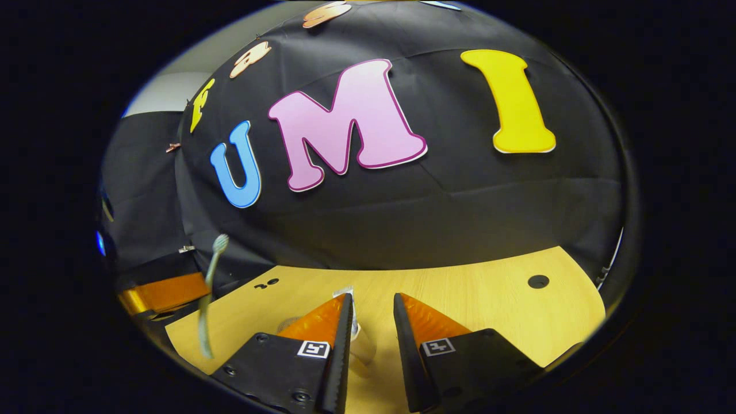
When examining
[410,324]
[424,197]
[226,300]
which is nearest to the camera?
[410,324]

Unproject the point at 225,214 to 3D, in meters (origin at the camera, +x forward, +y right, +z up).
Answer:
(0.673, -0.674, -0.011)

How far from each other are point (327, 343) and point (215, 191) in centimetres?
90.3

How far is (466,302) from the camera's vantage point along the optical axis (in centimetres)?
28.0

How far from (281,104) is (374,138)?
0.301 m

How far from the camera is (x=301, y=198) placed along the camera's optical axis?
0.479 meters

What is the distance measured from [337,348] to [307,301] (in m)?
0.461

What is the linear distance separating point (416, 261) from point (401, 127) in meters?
0.365

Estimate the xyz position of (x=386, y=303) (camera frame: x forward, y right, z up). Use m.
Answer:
(0.362, 0.039, -0.231)

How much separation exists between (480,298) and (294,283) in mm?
577

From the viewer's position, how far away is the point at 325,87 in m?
0.329

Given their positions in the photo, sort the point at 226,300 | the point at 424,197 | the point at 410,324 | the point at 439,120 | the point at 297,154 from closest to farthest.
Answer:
the point at 410,324 < the point at 439,120 < the point at 424,197 < the point at 297,154 < the point at 226,300

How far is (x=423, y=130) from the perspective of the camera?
311 millimetres

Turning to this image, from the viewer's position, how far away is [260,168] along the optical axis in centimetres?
48.6

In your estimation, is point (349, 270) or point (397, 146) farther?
point (349, 270)

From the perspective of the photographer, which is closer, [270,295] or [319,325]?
[319,325]

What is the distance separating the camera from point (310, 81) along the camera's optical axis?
0.331 m

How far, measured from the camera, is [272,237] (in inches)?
24.21

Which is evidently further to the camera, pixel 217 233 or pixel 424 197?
pixel 217 233

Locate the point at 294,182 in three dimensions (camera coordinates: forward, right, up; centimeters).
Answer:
(45.8, -19.9, 8.9)

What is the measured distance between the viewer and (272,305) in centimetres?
44.4

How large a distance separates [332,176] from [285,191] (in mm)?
172

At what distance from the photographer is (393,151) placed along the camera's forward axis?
34.8cm
